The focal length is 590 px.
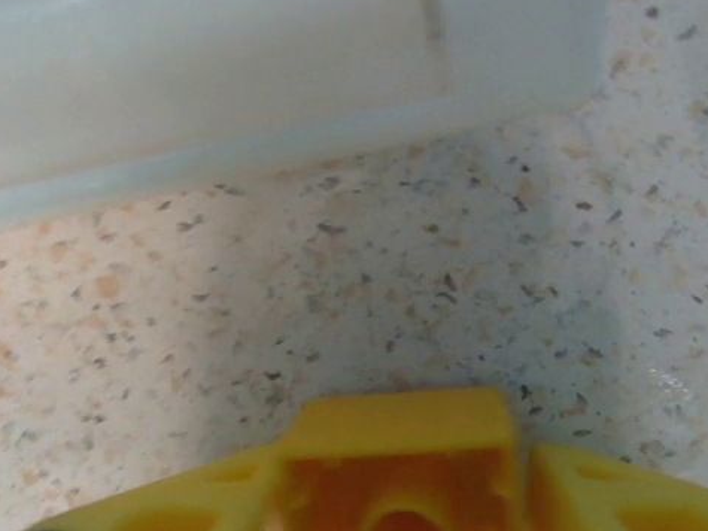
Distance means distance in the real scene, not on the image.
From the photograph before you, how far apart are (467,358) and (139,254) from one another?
58mm

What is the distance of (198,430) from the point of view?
10.5cm

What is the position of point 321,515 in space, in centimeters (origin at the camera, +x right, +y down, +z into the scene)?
(-0.4, 3.4, 8.1)

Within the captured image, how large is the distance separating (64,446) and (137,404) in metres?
0.017

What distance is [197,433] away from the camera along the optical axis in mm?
105

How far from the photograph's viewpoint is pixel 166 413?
4.17 inches

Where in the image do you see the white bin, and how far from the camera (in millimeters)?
(224, 26), 53 millimeters

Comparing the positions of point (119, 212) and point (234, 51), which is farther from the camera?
point (119, 212)

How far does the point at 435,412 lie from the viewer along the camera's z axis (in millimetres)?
85

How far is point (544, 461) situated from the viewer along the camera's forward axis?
0.081 meters

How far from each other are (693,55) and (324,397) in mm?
80

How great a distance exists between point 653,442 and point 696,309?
0.023m

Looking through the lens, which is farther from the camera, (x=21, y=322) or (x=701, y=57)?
(x=21, y=322)

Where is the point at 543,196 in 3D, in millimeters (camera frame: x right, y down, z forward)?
(30, -11, 89)

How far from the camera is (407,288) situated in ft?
0.313

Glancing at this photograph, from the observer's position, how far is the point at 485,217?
9.1 centimetres

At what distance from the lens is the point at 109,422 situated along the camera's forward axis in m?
0.108

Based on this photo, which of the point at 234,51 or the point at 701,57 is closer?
the point at 234,51
